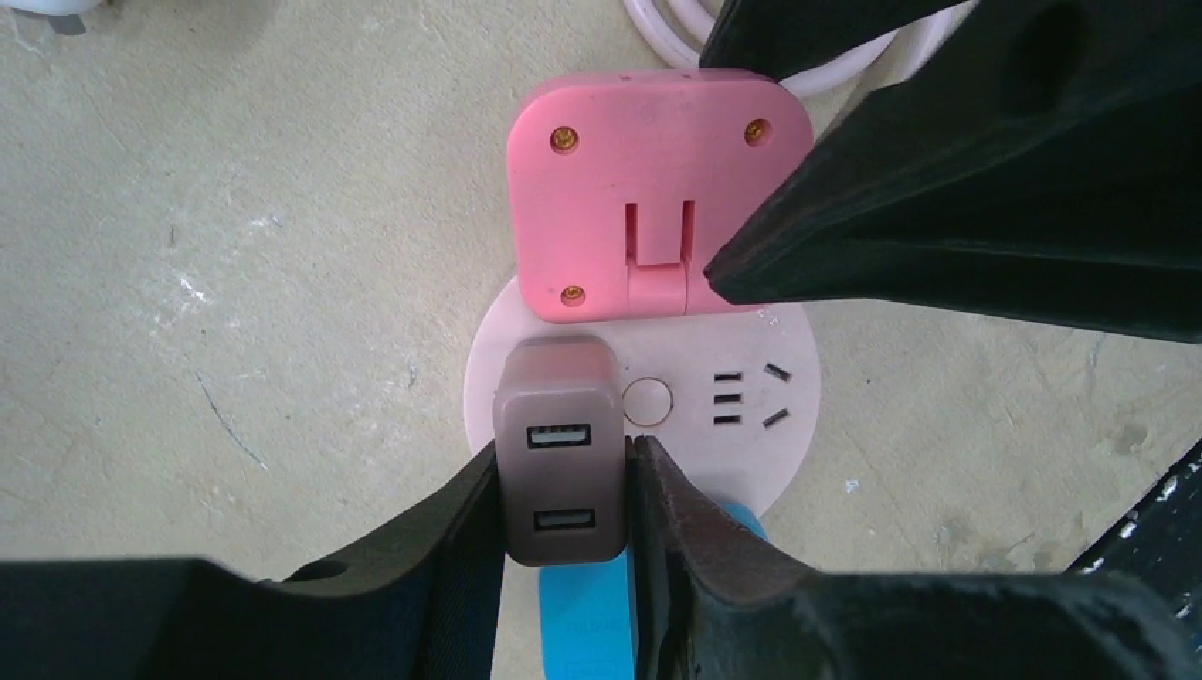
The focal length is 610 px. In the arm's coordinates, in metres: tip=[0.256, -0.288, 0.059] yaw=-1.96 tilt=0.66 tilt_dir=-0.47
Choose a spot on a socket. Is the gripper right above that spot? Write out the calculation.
Socket: pixel (723, 397)
Where the gripper would land: (577, 445)
Error right in the picture ≈ 0.041 m
Error up in the picture ≈ 0.006 m
Picture right, in the arm's axes = (cos(yaw), sin(yaw)) = (cos(-1.96), sin(-1.96)) = (-0.379, -0.925)
Picture up, in the arm's axes = (-sin(yaw), cos(yaw)) = (0.925, -0.379)
Move = error right × picture right + error up × picture up = 0.041 × (-0.379, -0.925) + 0.006 × (0.925, -0.379) = (-0.010, -0.040) m
Target = tip + move = (0.256, -0.288) + (-0.010, -0.040) = (0.246, -0.328) m
Length of the move = √((-0.010)² + (-0.040)²) = 0.041 m
Lined up (within 0.02 m)? 0.041 ≥ 0.02, so no
